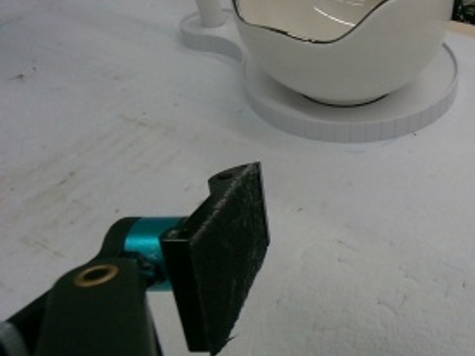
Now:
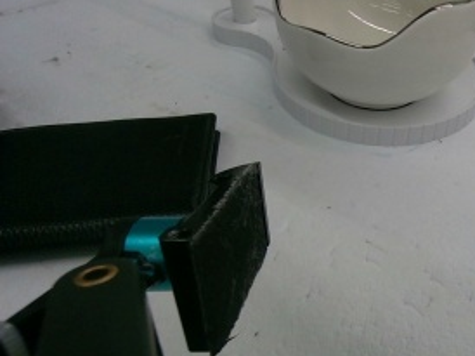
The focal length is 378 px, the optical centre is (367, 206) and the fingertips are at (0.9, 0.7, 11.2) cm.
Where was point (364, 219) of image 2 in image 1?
[336, 219]
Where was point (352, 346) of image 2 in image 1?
[324, 351]
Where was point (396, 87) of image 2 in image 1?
[364, 82]
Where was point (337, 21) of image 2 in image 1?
[300, 18]
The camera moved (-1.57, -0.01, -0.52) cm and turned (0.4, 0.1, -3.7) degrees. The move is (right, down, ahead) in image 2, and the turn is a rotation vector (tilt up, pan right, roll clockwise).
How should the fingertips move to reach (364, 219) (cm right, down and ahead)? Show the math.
Same point in image 1: (336, 219)
Lens distortion: small
Without the rotation = (336, 219) rotated by (-0.4, -0.1, 3.7) degrees = (334, 220)
Shift in x = 334 - 364 = -30 px
Pixels from centre = 334 - 367 = -33 px
Depth = (focal length · move right - pixels from centre · move ahead) / shift = (378 · (-1.57) - (-33) · (-0.52)) / (-30) = (-593.46 - 17.16) / (-30) = -610.62 / (-30) = 20.4 cm
Right of the camera = (x - centre x) · depth / focal length = (364 - 367) · 20.4 / 378 = -0.2 cm
Down from the camera = (y - centre y) · depth / focal length = (219 - 206) · 20.4 / 378 = 0.7 cm
From the fingertips = (right, down, depth) - fingertips = (-0.2, 0.7, 20.4) - (0.9, 0.7, 11.2) = (-1.1, 0.0, 9.2) cm
Between the fingers? no
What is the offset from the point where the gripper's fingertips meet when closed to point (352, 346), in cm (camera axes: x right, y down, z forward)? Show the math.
Same point in image 1: (324, 351)
Lens distortion: small
Without the rotation = (324, 351) rotated by (-0.4, -0.1, 3.7) degrees = (314, 351)
Shift in x = 314 - 352 = -38 px
Pixels from centre = 314 - 367 = -53 px
Depth = (focal length · move right - pixels from centre · move ahead) / shift = (378 · (-1.57) - (-53) · (-0.52)) / (-38) = (-593.46 - 27.56) / (-38) = -621.02 / (-38) = 16.3 cm
Right of the camera = (x - centre x) · depth / focal length = (352 - 367) · 16.3 / 378 = -0.6 cm
Down from the camera = (y - centre y) · depth / focal length = (346 - 206) · 16.3 / 378 = 6.0 cm
From the fingertips = (right, down, depth) - fingertips = (-0.6, 6.0, 16.3) - (0.9, 0.7, 11.2) = (-1.5, 5.3, 5.1) cm
Between the fingers? no
